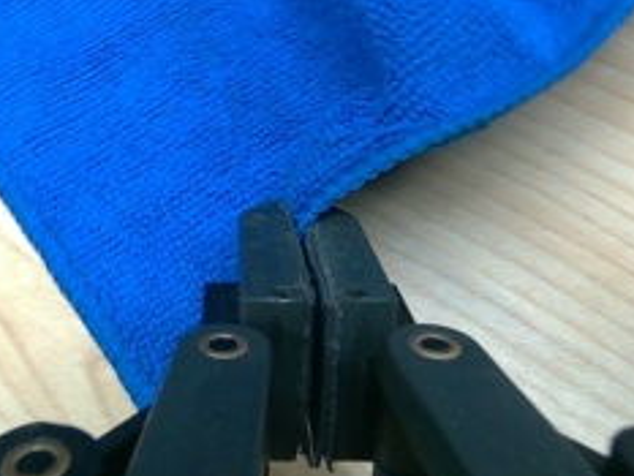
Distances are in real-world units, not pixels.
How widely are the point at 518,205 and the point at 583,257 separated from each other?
16 millimetres

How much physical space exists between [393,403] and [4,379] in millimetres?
80

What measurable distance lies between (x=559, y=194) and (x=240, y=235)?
0.240ft

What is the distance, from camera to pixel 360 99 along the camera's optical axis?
0.353ft

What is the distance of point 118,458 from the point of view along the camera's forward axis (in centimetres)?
5.9

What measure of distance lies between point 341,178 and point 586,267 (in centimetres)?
5.6

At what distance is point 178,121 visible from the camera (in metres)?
0.11

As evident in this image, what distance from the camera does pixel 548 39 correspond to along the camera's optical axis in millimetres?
113

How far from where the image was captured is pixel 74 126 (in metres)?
0.11

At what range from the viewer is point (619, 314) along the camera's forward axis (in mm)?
120

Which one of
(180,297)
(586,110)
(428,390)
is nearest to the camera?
(428,390)

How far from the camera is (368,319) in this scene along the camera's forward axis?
0.08 meters

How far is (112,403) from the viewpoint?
0.10 meters

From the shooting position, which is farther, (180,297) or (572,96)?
(572,96)

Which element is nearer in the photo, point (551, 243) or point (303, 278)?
point (303, 278)

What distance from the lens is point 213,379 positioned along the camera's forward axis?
6.3 cm

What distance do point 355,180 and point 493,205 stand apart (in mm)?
41

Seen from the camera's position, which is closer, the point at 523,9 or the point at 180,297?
the point at 180,297

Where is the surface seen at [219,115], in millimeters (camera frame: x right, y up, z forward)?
(-19, 24, 114)

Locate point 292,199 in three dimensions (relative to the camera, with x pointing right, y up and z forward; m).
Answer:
(-0.004, 0.006, 0.100)

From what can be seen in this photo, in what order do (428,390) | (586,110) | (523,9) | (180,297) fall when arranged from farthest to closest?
1. (586,110)
2. (523,9)
3. (180,297)
4. (428,390)

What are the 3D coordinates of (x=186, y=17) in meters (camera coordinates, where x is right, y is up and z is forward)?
(-0.029, 0.049, 0.127)

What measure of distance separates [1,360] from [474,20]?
109 mm
